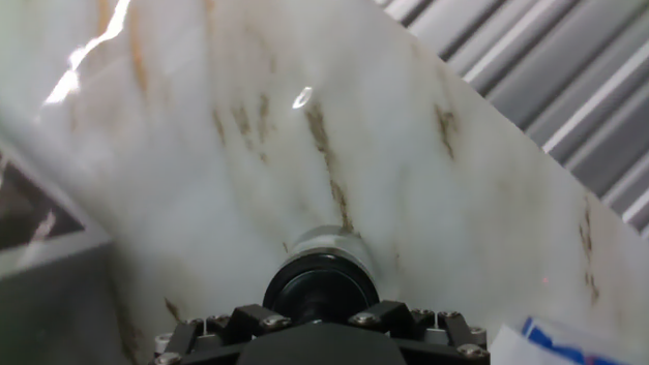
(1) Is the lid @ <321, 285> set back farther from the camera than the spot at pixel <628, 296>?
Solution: no
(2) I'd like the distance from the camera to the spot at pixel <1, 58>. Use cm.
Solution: Approximately 36.9 cm.
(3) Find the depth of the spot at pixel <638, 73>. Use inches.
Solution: Its depth is about 13.7 in.
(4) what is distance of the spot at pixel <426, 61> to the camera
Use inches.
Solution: 13.8 in or so.
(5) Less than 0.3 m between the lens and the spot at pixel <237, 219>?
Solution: no
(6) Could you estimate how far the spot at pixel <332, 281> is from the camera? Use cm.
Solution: 25.2 cm from the camera.
